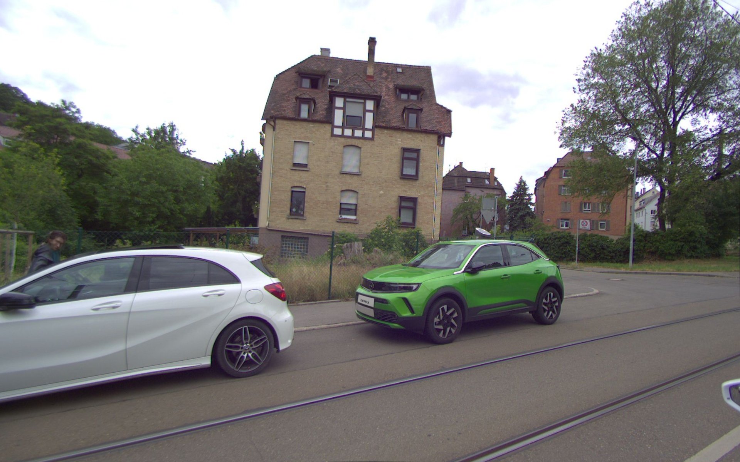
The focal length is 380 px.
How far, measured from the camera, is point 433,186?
26034mm

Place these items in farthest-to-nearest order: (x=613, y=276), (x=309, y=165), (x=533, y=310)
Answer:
1. (x=309, y=165)
2. (x=613, y=276)
3. (x=533, y=310)

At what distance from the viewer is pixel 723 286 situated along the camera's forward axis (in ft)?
41.9

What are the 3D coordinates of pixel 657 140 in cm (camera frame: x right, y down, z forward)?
(2033, -640, 2707)

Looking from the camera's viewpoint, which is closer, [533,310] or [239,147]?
[533,310]

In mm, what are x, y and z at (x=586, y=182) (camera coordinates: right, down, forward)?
(17560, -4072, 31137)

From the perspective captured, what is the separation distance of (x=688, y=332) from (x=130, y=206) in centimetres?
4416

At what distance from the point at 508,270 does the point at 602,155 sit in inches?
1323

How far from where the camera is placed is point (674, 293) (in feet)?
35.8

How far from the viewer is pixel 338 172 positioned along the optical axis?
25540 millimetres

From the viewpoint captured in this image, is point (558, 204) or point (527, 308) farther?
point (558, 204)

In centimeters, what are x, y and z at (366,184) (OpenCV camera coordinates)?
(-41, -322, 2567)

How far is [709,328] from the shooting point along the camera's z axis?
657cm

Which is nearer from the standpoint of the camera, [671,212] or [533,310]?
[533,310]

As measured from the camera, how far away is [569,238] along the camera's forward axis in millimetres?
30344

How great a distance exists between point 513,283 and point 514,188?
2381 inches

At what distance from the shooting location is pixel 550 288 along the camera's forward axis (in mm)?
7125

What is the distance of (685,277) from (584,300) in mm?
9865

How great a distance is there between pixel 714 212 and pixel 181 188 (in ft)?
157

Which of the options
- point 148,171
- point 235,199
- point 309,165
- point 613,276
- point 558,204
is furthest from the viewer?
point 558,204

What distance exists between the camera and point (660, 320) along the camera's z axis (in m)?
7.20

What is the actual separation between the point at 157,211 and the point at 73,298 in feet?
141

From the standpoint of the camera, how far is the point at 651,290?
11292mm
